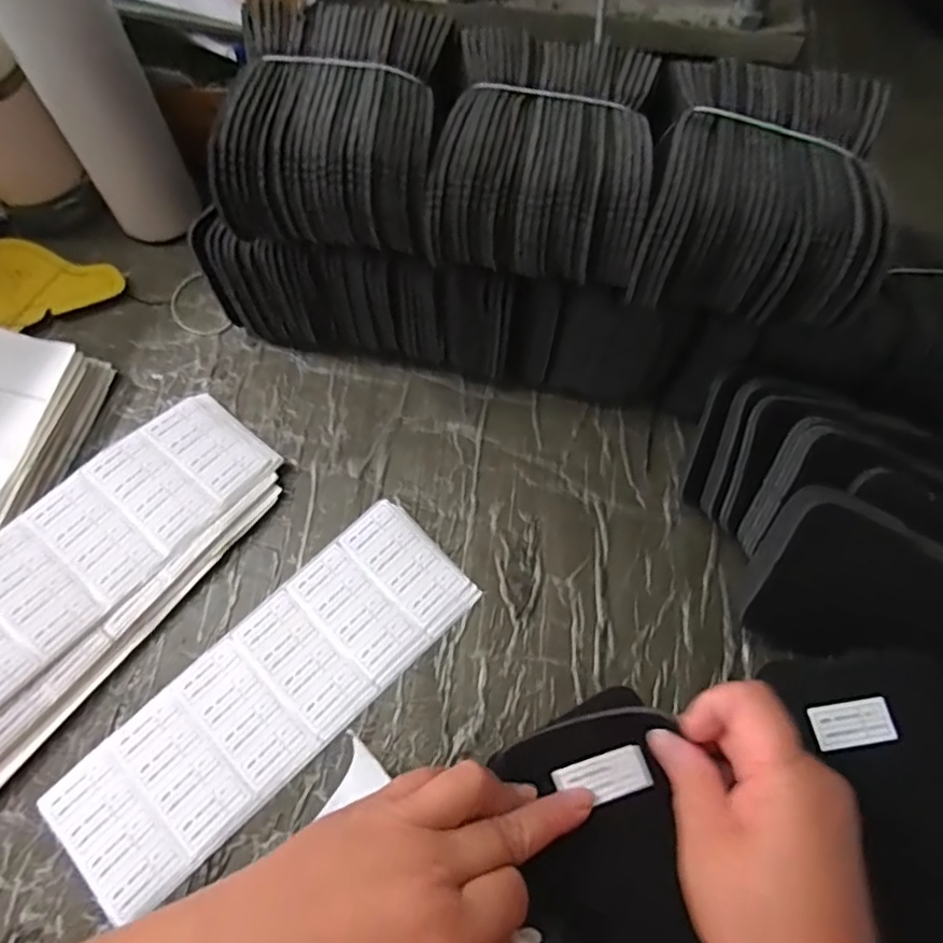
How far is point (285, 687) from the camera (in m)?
0.366
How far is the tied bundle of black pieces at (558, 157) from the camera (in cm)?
35.1
